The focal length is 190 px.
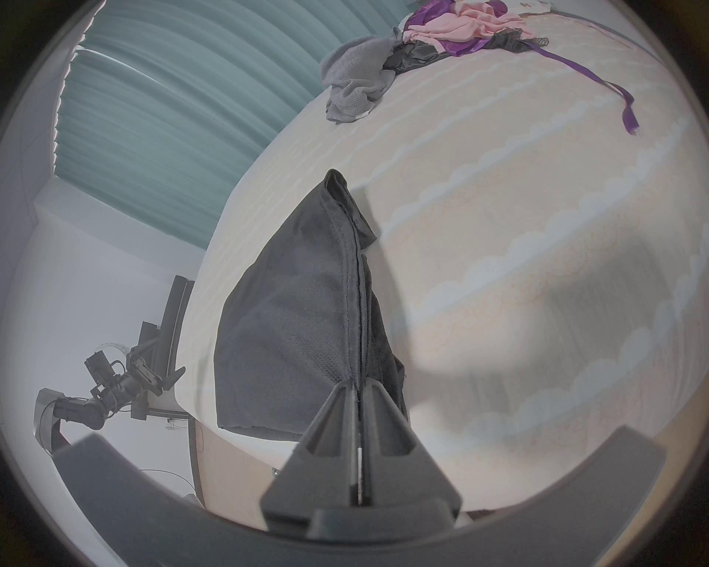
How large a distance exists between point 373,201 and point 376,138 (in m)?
0.117

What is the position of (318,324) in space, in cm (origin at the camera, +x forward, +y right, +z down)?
(13.6, -2.6, 2.9)

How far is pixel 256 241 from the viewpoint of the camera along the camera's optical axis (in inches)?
13.38

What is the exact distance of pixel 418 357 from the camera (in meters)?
0.102

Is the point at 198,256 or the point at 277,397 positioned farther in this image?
the point at 198,256

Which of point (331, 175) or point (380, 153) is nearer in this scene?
point (331, 175)

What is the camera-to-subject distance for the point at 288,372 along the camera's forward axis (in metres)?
0.137

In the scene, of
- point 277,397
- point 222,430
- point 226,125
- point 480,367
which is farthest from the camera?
point 226,125

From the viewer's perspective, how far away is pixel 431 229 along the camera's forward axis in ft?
0.412

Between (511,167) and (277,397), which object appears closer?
(511,167)

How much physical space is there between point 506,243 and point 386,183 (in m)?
0.121

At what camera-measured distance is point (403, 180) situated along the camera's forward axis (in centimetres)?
15.7

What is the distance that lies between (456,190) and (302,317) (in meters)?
0.151

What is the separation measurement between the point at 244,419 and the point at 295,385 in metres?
0.104

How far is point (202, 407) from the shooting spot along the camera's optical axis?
11.93 inches

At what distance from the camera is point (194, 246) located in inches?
80.45

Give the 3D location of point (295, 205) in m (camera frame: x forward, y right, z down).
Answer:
(0.281, -0.092, -0.124)

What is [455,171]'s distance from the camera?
0.127m

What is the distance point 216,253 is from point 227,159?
132.3 centimetres

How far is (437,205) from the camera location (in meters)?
0.129

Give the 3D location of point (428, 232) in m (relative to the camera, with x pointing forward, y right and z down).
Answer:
(0.126, 0.052, -0.036)

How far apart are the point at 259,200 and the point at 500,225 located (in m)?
0.532

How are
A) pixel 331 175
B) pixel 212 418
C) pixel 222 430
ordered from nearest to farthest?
pixel 331 175
pixel 222 430
pixel 212 418
